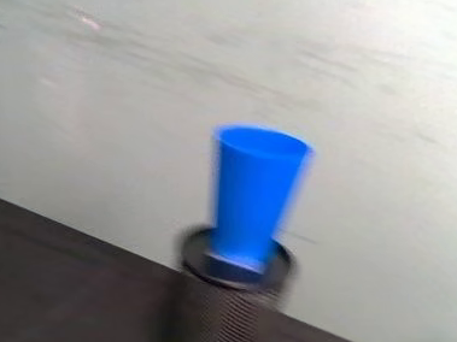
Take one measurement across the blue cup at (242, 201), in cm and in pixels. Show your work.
Real size ≈ 9.9 cm
Opposite edges: (220, 258), (270, 130)
Size in pixels = √((270 - 220)² + (258 - 130)²) = 137 px
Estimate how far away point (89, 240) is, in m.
0.507
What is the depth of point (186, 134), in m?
0.727
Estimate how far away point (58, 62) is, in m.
0.803
